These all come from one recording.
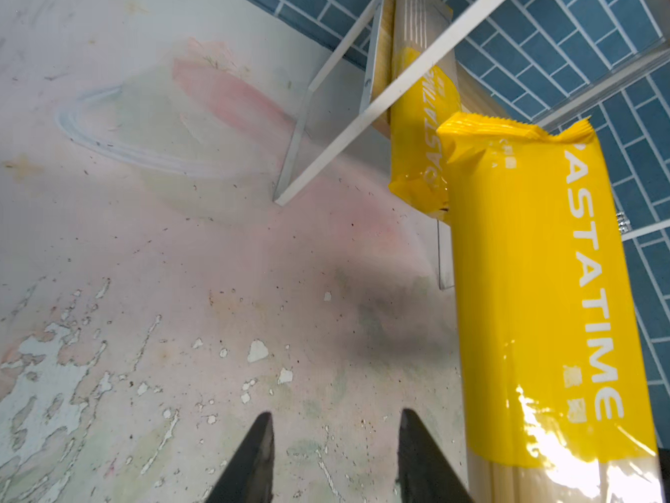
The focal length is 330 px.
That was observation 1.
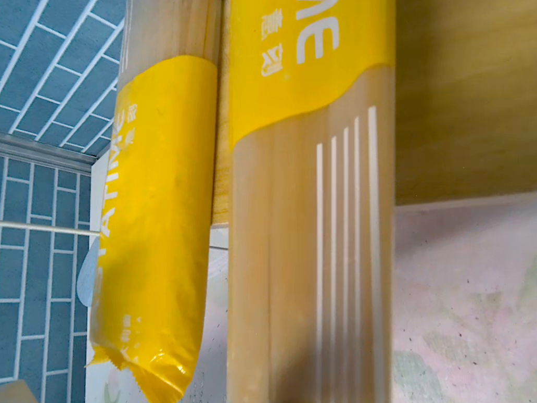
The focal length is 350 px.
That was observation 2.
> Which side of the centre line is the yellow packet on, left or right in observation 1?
right
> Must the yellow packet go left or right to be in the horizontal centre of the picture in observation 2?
right
